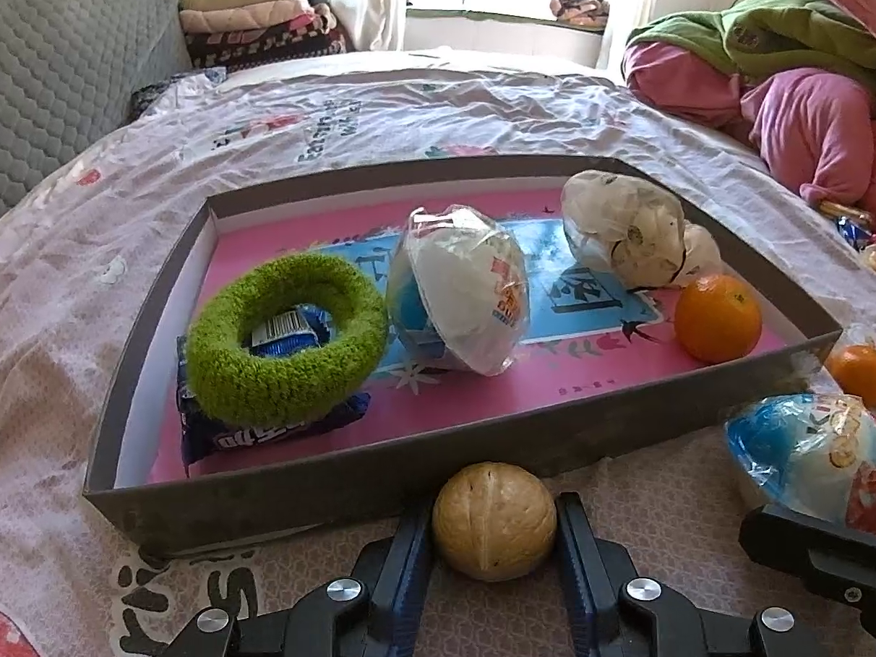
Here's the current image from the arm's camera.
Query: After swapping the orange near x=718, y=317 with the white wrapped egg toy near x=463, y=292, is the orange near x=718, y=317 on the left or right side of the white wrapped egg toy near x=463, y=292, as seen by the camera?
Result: left
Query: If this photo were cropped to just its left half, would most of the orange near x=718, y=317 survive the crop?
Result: no
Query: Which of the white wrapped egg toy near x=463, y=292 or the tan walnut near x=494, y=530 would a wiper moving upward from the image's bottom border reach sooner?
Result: the tan walnut
